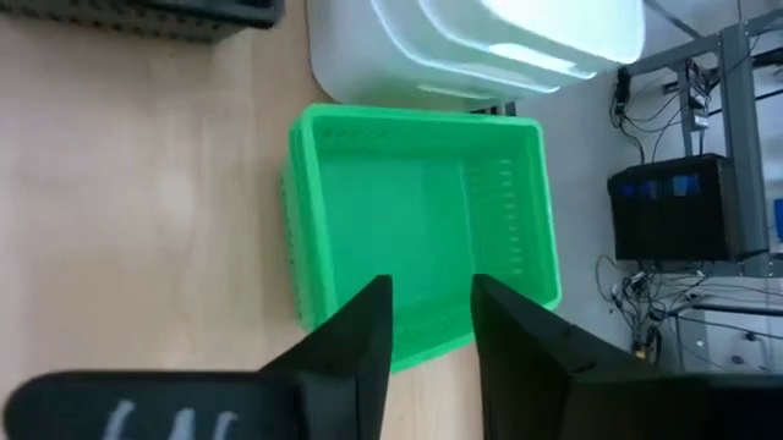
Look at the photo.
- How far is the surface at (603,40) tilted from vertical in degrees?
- 88°
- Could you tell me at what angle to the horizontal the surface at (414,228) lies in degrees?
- 3°
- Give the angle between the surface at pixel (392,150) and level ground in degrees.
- 82°
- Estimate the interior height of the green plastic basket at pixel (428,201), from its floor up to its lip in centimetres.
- 5.8 centimeters
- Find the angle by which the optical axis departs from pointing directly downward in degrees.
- 36°
